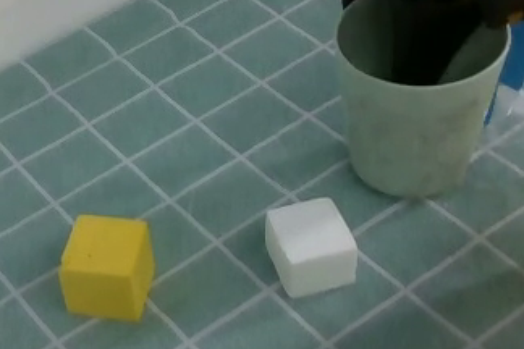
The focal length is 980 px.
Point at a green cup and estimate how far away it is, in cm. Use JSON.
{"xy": [411, 134], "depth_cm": 46.4}
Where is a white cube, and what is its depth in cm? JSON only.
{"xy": [311, 246], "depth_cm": 45.5}
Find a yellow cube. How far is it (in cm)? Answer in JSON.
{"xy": [107, 272], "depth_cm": 45.6}
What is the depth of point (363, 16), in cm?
46.7
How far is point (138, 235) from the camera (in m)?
0.470
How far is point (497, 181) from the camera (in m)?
0.511
